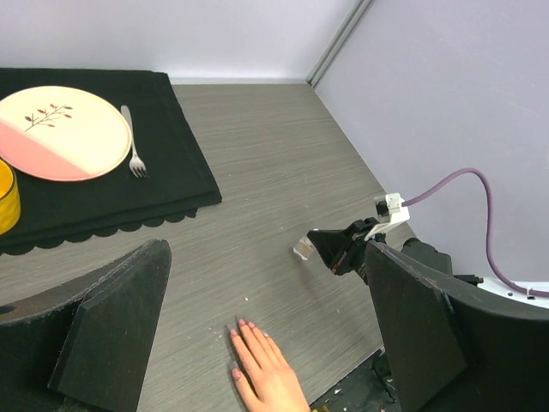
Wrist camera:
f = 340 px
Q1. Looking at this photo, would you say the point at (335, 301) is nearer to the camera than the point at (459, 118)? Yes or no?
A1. Yes.

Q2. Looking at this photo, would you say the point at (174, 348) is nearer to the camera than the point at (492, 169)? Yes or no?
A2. Yes.

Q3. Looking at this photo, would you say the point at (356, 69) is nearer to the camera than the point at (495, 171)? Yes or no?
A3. No.

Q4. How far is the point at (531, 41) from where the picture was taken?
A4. 25.1 inches.

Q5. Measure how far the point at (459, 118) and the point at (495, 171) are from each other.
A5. 5.6 inches.

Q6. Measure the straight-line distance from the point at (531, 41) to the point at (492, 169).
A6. 10.0 inches.

